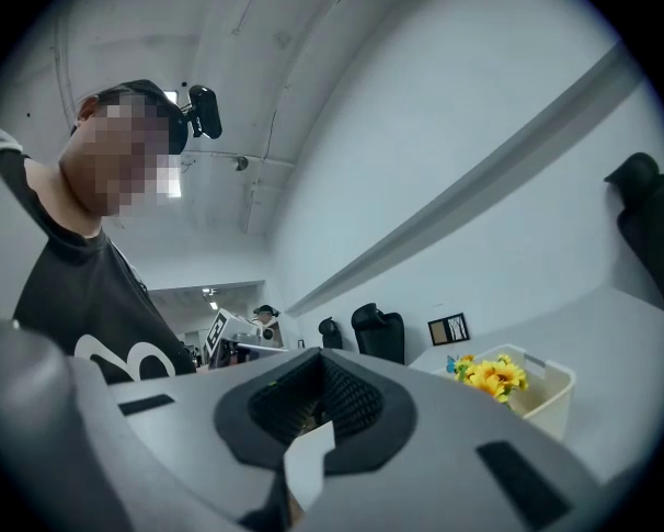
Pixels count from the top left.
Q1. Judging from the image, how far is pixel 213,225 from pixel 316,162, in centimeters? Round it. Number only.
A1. 216

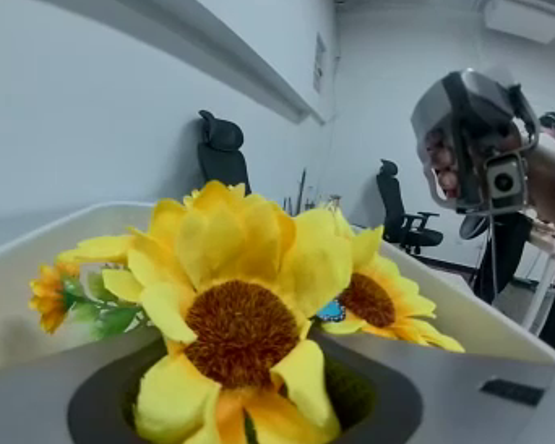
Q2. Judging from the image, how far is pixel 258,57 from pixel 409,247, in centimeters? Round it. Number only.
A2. 216

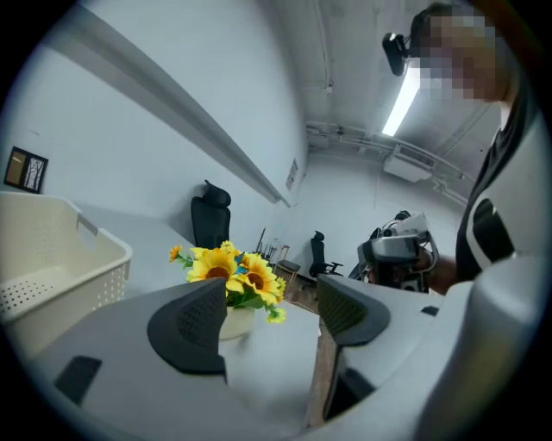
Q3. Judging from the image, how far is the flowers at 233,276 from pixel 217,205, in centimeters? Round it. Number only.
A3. 93

